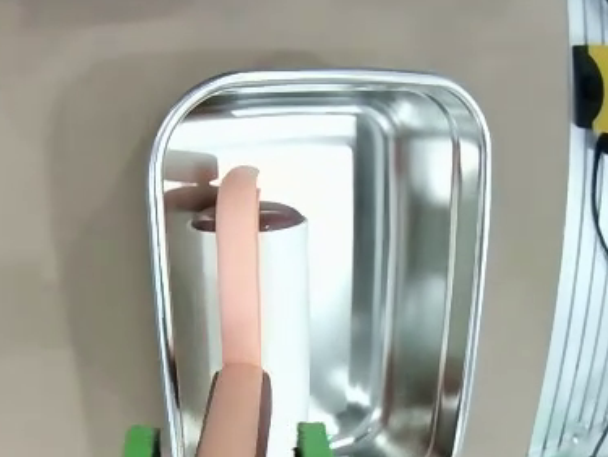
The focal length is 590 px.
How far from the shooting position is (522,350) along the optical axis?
332mm

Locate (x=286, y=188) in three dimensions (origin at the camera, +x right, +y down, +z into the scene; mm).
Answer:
(-7, -16, 243)

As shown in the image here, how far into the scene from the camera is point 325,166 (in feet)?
0.82

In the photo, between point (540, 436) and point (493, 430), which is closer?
point (493, 430)

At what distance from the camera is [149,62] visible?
0.693 ft

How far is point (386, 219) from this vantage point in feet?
0.87

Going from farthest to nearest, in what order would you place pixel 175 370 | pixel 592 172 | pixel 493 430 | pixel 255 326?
pixel 592 172
pixel 493 430
pixel 175 370
pixel 255 326

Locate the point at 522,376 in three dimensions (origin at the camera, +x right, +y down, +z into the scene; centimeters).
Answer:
(13.6, 8.6, 33.7)

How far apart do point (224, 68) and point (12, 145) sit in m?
0.09

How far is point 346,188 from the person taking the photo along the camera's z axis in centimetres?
25.6

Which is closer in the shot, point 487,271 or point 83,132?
point 83,132

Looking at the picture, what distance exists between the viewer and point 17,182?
0.648 feet

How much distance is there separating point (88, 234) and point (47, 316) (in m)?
0.04

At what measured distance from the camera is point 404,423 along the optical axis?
27.1cm

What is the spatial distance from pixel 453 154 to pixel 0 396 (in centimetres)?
20.5

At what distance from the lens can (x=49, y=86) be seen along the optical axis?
0.644 feet

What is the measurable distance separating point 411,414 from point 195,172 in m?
0.15

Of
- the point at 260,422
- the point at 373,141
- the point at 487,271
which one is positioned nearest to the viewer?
the point at 260,422

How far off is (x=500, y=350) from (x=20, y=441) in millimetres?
257

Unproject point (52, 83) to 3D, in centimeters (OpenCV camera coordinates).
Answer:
(-8.9, -5.5, 19.6)

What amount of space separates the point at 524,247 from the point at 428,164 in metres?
0.11

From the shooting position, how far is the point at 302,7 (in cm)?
23.3

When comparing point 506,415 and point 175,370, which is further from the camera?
point 506,415
